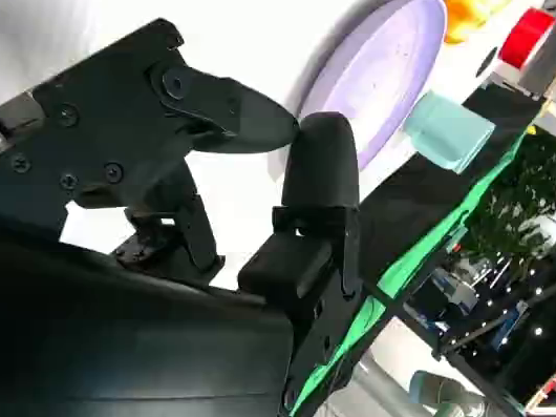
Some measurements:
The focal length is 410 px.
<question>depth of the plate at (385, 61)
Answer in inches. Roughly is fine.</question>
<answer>14 inches</answer>
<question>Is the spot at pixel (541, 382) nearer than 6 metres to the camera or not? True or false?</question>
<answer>true</answer>
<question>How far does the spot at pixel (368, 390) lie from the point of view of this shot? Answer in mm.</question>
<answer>1669 millimetres</answer>
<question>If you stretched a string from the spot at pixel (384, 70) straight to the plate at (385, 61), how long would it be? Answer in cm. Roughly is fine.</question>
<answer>1 centimetre</answer>
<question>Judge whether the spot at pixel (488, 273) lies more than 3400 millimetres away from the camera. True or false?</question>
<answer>true</answer>
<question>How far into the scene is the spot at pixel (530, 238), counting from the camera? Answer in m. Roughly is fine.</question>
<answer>4.13 metres</answer>
